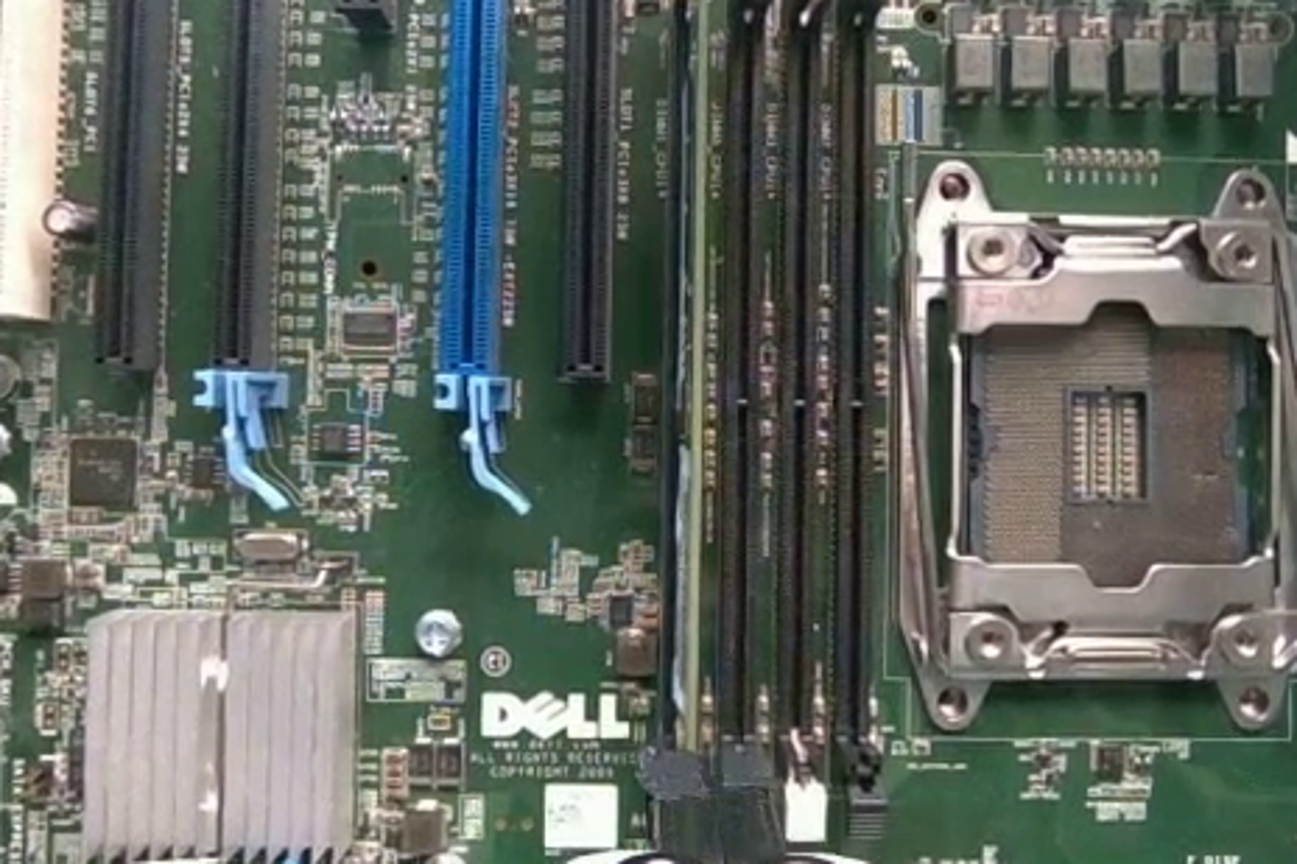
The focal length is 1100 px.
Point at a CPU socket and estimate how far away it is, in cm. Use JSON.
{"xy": [1113, 487], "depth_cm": 20.2}
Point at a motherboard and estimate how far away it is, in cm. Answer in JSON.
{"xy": [591, 239], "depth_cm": 19.9}
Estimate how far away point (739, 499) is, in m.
0.199
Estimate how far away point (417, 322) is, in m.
0.202
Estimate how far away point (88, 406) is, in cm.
20.0
